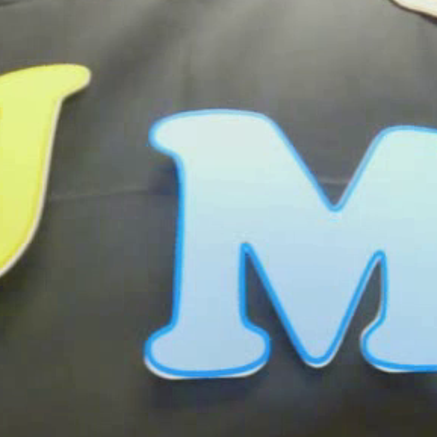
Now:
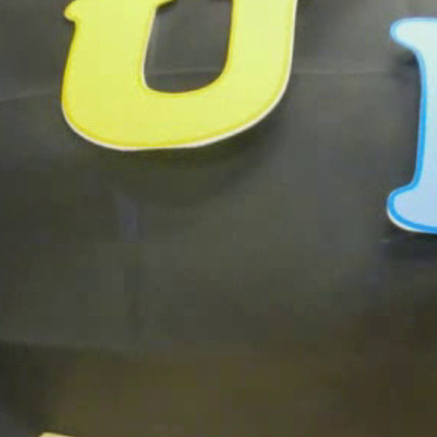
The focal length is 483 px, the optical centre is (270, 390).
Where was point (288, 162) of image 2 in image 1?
[53, 303]
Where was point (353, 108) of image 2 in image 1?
[117, 232]
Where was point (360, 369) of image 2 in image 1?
out of view
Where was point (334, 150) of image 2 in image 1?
[87, 288]
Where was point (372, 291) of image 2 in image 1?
out of view
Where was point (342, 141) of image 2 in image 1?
[94, 277]
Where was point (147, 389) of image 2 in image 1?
out of view
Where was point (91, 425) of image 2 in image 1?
out of view
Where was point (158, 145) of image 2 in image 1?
out of view
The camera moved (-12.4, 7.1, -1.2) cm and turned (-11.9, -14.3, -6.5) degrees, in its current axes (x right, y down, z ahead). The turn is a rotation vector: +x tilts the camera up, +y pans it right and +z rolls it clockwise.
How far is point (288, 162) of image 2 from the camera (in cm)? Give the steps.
Same point in image 1: (53, 303)
Lens distortion: too large to triangulate
Depth by eye ≈ 48.6 cm
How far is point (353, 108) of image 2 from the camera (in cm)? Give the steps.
Same point in image 1: (117, 232)
Lens distortion: too large to triangulate
Depth by eye ≈ 45.0 cm
